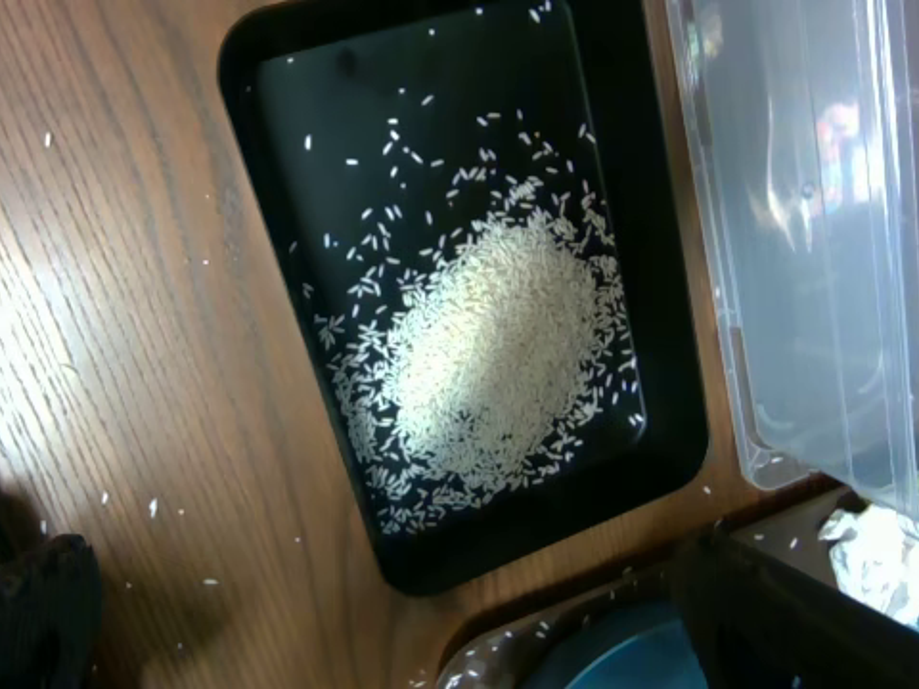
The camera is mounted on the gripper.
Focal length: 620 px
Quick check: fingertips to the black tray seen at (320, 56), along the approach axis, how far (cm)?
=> Still 23.6 cm.
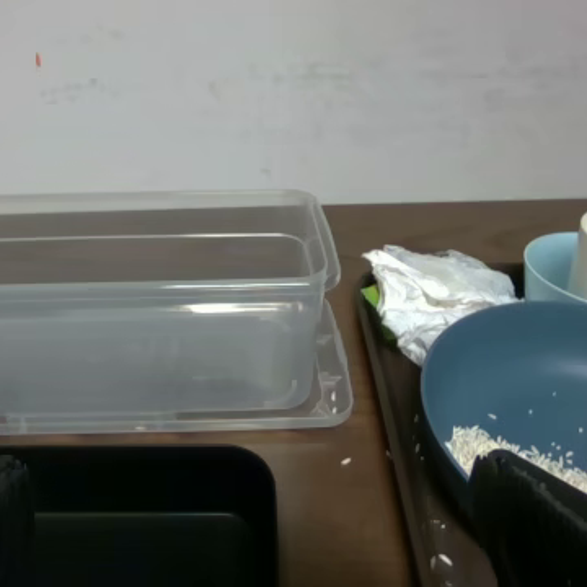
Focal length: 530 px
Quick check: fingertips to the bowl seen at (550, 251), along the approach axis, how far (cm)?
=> Still 30.6 cm.
